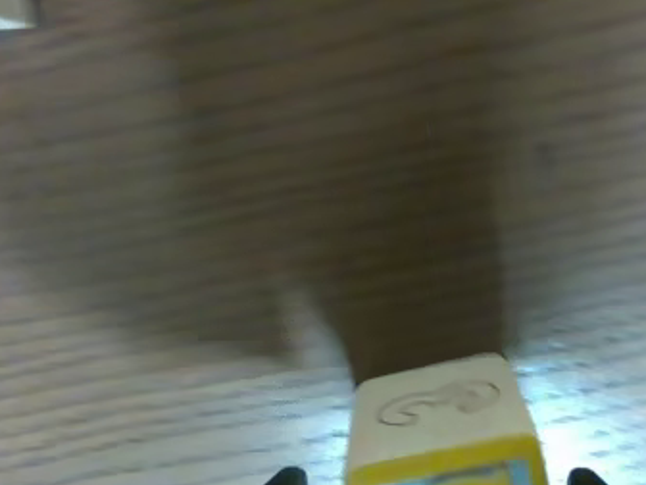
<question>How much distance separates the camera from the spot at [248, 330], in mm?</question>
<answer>Roughly 117 mm.</answer>
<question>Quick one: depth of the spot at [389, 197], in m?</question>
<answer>Approximately 0.109 m.</answer>
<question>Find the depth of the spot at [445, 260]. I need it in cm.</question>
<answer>It's about 11.0 cm away.</answer>
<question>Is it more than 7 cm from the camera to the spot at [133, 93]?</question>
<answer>Yes.</answer>
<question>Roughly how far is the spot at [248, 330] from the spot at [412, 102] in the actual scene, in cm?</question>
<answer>Roughly 5.0 cm.</answer>
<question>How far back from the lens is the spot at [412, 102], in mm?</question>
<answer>About 106 mm from the camera.</answer>
